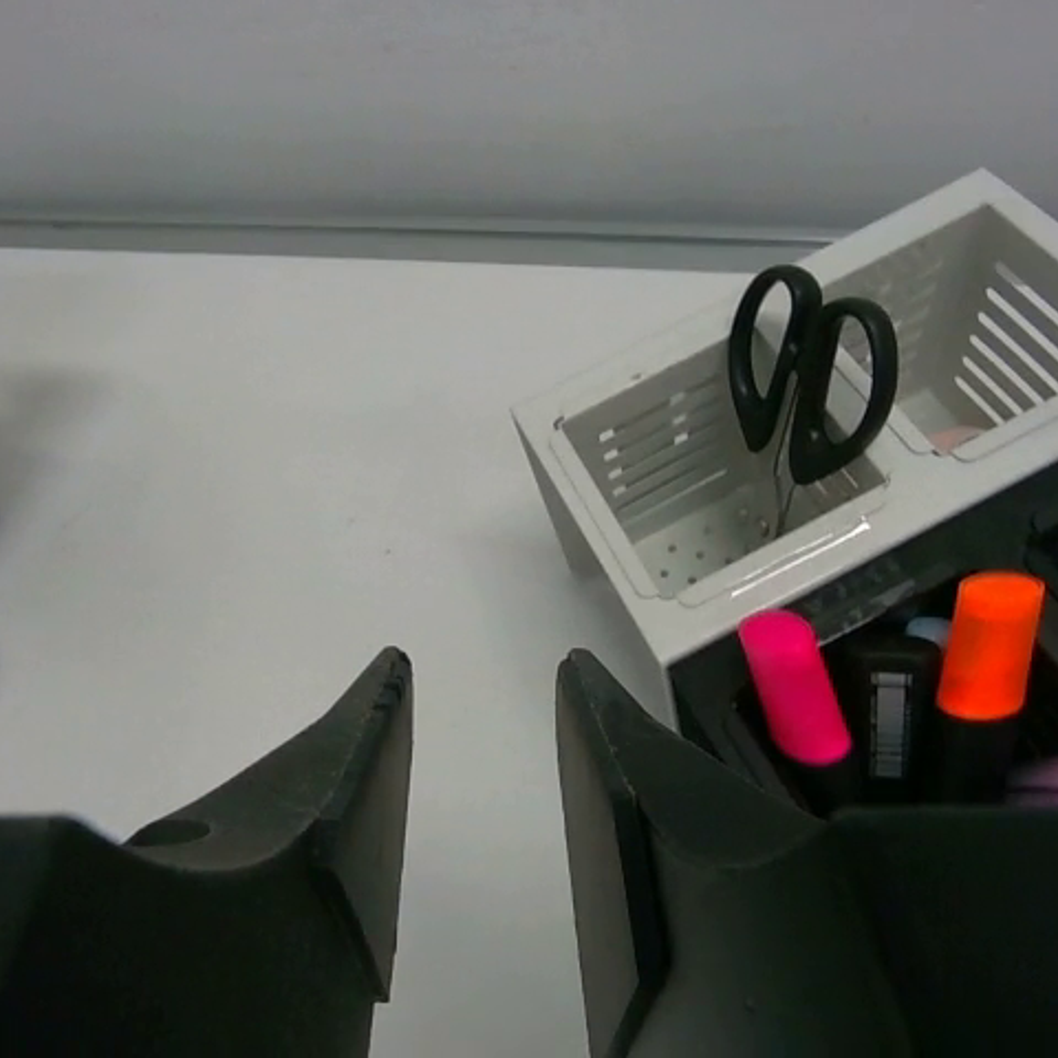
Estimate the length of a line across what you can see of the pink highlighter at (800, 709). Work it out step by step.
True size: about 1.8 cm
Endpoints: (766, 722), (837, 697)
Size in the image = sqrt((837 - 766)^2 + (722 - 697)^2) = 75 px
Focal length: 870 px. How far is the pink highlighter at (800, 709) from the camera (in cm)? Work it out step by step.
Distance = focal length * true size / size in the image = 870 * 1.8 / 75 = 20.9 cm
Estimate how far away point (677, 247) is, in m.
0.512
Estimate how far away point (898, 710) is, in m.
0.224
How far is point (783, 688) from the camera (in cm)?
20.8
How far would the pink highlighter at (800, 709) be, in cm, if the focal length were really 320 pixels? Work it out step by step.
Distance = focal length * true size / size in the image = 320 * 1.8 / 75 = 7.7 cm
